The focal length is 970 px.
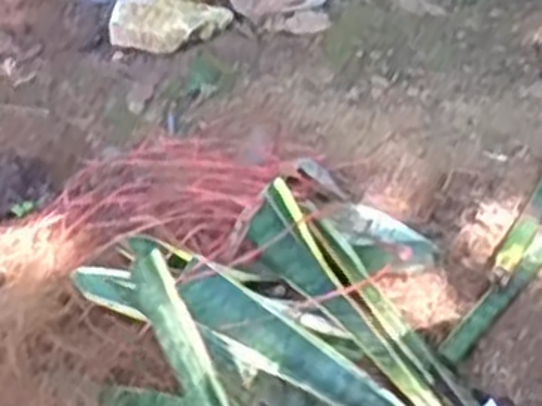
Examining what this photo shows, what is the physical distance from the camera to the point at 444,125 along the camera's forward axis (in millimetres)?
1006

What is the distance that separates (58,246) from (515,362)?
0.459 meters

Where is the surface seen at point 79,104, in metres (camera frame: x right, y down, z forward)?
(-0.222, -0.115, 1.136)

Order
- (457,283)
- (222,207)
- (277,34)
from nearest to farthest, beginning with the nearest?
(457,283) → (222,207) → (277,34)

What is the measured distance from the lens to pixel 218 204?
3.078 feet

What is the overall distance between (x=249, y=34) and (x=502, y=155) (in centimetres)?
37.1

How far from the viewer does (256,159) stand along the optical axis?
3.325 ft

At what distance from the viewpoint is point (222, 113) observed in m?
1.084

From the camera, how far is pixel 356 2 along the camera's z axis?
1186 millimetres

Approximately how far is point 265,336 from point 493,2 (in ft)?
1.857

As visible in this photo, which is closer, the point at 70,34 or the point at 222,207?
the point at 222,207

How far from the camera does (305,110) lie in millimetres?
1063

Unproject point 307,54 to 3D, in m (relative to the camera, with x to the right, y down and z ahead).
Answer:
(0.044, -0.177, 1.144)

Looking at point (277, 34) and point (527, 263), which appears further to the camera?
point (277, 34)

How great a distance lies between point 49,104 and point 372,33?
39.1cm

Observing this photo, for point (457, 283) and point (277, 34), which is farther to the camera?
point (277, 34)

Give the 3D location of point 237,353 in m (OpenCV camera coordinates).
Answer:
(-0.027, 0.122, 0.792)

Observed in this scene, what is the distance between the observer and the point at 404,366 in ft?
2.519

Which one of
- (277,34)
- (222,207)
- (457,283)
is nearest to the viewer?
(457,283)

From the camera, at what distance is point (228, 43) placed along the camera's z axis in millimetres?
1161

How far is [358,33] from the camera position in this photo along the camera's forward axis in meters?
1.159

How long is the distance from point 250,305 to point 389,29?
18.78 inches

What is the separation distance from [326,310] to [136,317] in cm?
17.1
